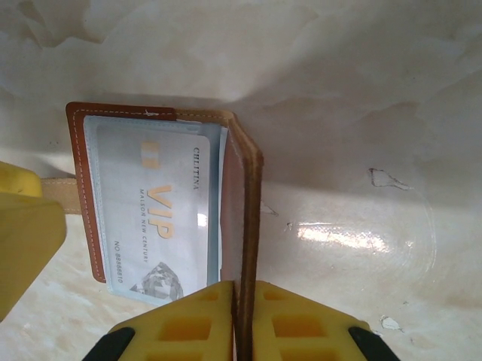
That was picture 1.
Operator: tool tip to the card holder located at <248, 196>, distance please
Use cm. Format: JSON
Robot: {"estimate_cm": 4.6}
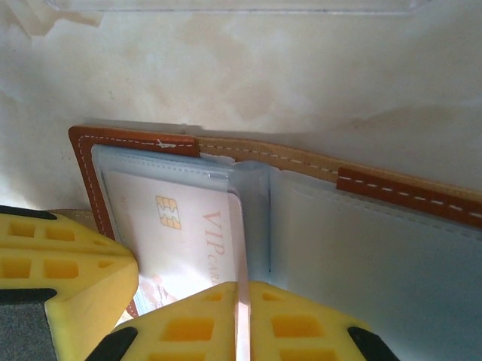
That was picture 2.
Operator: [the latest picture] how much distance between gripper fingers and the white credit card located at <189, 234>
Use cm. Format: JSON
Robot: {"estimate_cm": 2.6}
